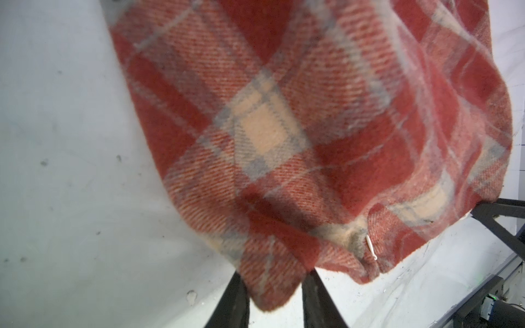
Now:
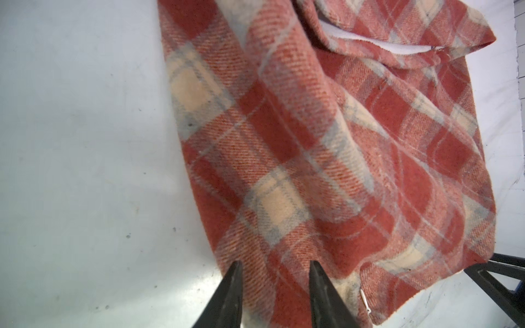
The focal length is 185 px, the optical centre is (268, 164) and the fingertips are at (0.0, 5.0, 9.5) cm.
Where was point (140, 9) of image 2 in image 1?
out of view
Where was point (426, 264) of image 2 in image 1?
[446, 211]
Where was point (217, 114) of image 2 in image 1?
out of view
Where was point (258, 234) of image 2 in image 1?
[234, 163]
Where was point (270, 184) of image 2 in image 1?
[253, 100]
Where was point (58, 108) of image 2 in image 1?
out of view
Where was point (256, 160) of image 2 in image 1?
[230, 64]
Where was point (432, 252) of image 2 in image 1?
[452, 194]
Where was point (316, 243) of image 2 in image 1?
[317, 180]
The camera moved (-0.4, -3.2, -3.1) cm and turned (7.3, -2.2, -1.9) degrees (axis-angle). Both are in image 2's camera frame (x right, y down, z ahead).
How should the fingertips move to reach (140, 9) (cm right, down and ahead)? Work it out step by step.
Same point in image 1: out of view, so can't triangulate
Depth by eye ≈ 11.3 cm
Right of the camera ≈ -7.9 cm
Down from the camera ≈ -8.9 cm
From the fingertips = (right, down, depth) - fingertips = (-7.9, -8.9, 11.3) - (0.0, 5.0, 9.5) = (-7.9, -13.9, 1.8) cm
Would the fingertips close on that exact spot? no
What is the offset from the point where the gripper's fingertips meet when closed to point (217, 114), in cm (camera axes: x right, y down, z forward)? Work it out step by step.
Same point in image 1: out of view, so can't triangulate
Depth by eye ≈ 12.2 cm
Right of the camera ≈ -3.4 cm
Down from the camera ≈ -3.1 cm
From the fingertips = (right, down, depth) - fingertips = (-3.4, -3.1, 12.2) - (0.0, 5.0, 9.5) = (-3.4, -8.1, 2.7) cm
Would the fingertips close on that exact spot? no
